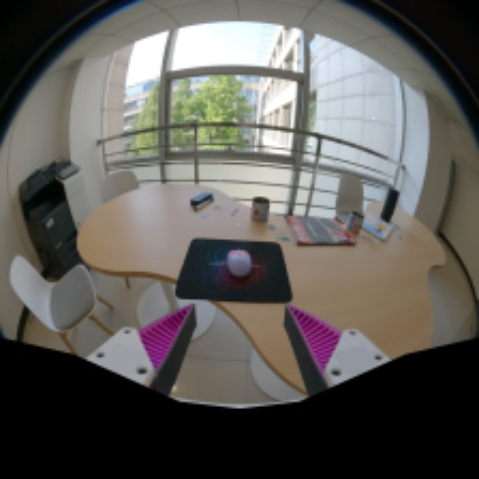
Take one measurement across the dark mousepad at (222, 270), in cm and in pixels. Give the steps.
True span: about 29.2 cm
Opposite edges: (182, 270), (285, 270)
Span in pixels = 285 - 182 = 103 px
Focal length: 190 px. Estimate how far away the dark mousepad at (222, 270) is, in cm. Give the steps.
Depth = focal length * true span / span in pixels = 190 * 29.2 / 103 = 53.9 cm
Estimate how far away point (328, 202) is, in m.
2.069
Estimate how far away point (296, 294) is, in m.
0.456
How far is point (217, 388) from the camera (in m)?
0.779
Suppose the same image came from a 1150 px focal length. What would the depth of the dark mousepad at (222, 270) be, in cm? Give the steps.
Depth = focal length * true span / span in pixels = 1150 * 29.2 / 103 = 326.0 cm
